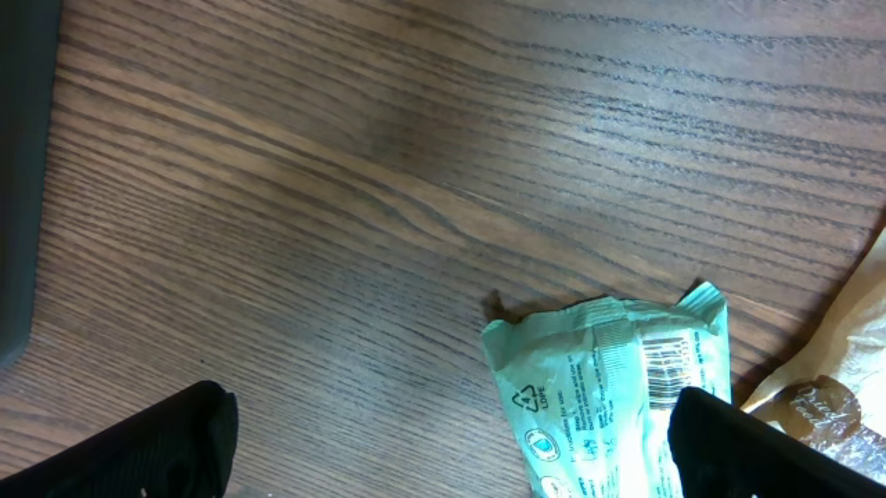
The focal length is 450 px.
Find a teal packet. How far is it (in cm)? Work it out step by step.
Location: (595, 364)
Edges: (507, 417), (729, 384)
Size in the image = sqrt((729 - 507)^2 + (417 - 384)^2) = 224 px
True size ≈ 7.3 cm
Distance = focal length * true size / size in the image = 450 * 7.3 / 224 = 14.7 cm
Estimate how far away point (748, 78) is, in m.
0.136
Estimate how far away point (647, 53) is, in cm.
13.8
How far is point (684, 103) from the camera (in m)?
0.140
